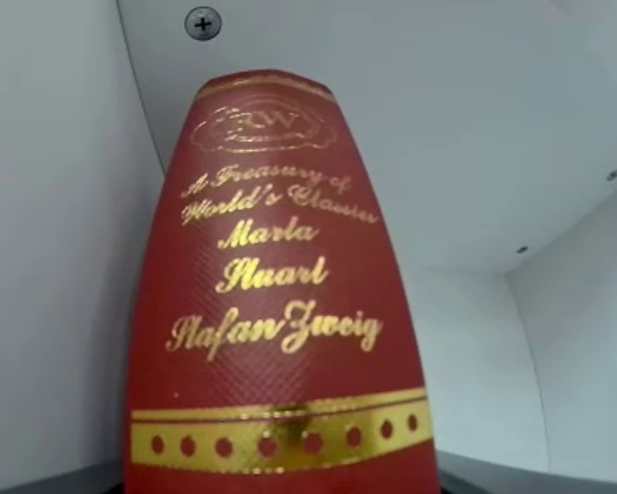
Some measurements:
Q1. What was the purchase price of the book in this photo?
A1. The purchase price of the book cannot be determined from the photo.

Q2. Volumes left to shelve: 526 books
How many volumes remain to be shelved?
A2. 526 books

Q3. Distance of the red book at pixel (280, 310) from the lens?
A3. About 53 mm

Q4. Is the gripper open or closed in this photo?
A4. No gripper fingers are visible in the photo, so it cannot be determined whether the gripper is open or closed.

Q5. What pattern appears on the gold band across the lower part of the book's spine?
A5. The gold band bears a row of red dots.

